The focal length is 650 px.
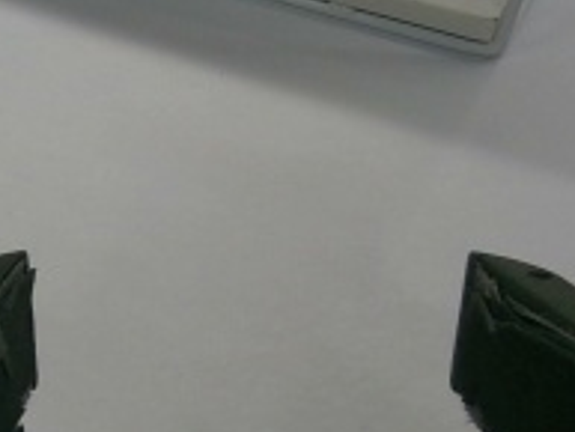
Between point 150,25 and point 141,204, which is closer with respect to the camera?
point 141,204

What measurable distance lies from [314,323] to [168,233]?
0.175ft

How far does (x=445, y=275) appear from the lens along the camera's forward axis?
0.19 metres

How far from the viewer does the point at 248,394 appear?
17.0cm

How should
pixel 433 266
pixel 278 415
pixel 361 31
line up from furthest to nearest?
pixel 361 31
pixel 433 266
pixel 278 415

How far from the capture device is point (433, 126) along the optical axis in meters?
0.23

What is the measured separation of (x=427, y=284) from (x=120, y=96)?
0.416 ft

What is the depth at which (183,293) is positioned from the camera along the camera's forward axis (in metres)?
0.19

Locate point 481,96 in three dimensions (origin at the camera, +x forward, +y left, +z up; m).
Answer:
(0.236, -0.064, 0.040)

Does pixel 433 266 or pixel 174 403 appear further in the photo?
pixel 433 266

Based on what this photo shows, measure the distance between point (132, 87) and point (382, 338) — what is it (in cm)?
12.9

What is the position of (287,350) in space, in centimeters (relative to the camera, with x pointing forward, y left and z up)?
(17.8, 0.1, -3.7)

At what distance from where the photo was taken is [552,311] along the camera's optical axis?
0.08 m

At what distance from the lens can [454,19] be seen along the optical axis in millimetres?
241

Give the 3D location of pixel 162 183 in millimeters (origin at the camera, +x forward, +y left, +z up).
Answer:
(212, 42, 11)

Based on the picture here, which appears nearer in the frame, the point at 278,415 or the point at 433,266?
the point at 278,415

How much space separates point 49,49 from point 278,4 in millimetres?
93

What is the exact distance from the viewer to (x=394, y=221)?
20.4cm

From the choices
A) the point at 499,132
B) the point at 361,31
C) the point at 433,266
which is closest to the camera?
the point at 433,266

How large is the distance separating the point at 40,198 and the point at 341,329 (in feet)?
0.35

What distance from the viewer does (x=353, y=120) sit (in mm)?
229

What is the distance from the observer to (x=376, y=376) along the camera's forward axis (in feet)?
0.57

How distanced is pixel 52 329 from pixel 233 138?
8.9 cm
